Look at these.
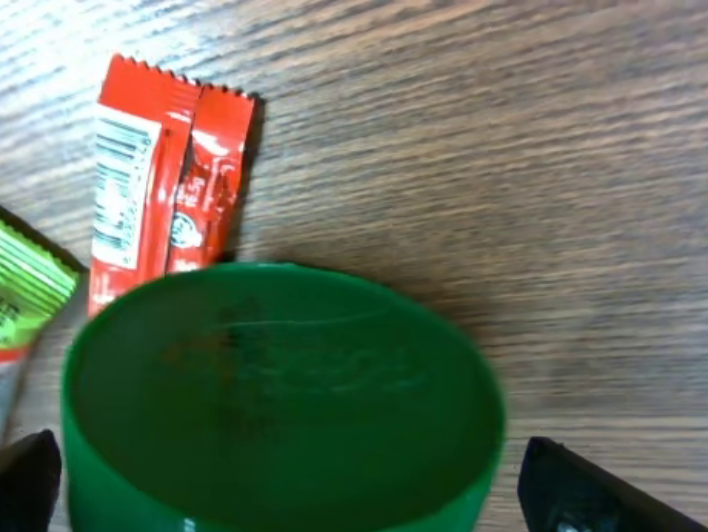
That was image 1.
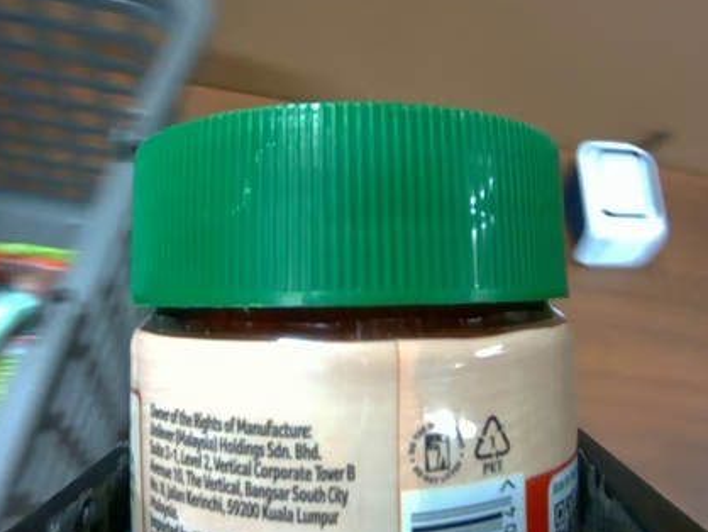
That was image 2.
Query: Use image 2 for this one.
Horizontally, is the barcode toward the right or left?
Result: Right
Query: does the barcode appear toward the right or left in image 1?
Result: Left
